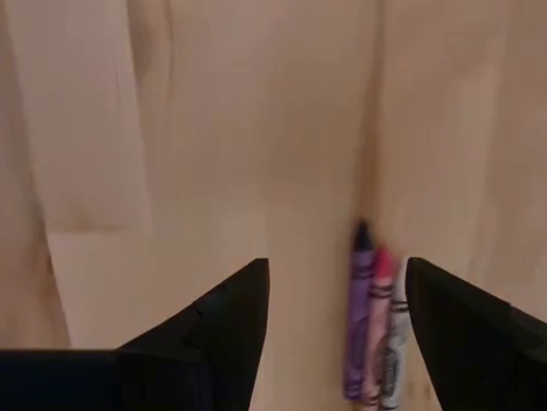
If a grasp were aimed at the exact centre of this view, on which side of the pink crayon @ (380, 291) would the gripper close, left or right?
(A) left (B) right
(A)
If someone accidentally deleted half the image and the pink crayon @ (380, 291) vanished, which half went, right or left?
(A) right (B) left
(A)
